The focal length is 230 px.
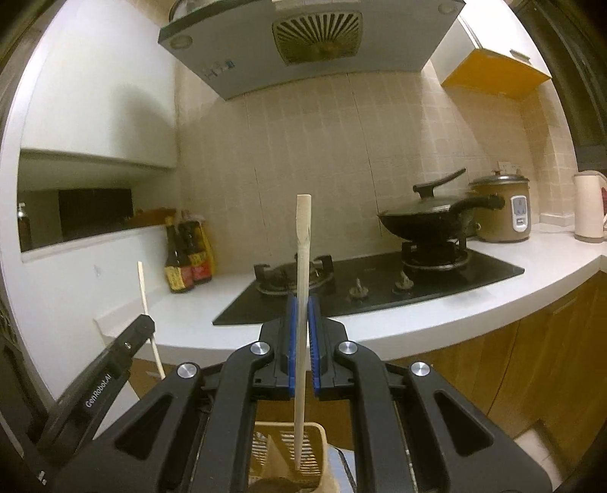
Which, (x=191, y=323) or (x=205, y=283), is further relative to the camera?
(x=205, y=283)

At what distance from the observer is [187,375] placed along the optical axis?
0.204 feet

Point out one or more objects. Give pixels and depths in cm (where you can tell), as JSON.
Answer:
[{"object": "yellow slatted plastic basket", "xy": [315, 439]}, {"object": "dark sauce bottles", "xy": [186, 261], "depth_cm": 76.7}]

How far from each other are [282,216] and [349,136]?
1.383 ft

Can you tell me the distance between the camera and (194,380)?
0.200ft

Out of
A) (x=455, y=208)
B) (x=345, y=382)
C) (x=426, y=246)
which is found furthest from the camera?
(x=426, y=246)

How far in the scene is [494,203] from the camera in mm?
282

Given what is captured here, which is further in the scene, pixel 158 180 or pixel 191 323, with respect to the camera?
pixel 158 180

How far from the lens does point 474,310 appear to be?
0.313 metres

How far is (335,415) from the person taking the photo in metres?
0.374

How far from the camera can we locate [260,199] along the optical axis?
0.921 m

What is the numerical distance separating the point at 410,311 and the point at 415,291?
7.2 centimetres

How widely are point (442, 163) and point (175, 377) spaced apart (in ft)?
3.452

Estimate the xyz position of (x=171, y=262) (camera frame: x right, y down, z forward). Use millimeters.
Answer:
(-466, 53, 737)

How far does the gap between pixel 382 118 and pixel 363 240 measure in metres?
0.514

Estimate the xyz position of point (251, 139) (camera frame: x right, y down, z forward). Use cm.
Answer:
(-21.3, -44.7, 88.1)

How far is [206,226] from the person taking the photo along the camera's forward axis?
964 mm

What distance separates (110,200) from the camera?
32.13 inches
